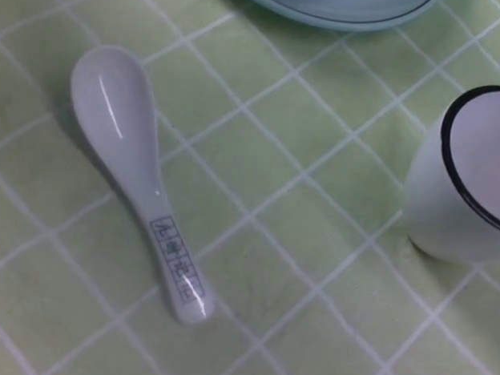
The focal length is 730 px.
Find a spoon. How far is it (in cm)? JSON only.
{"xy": [112, 91], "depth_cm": 34.9}
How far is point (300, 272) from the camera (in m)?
0.361
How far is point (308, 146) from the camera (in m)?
0.398
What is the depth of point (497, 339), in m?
0.375
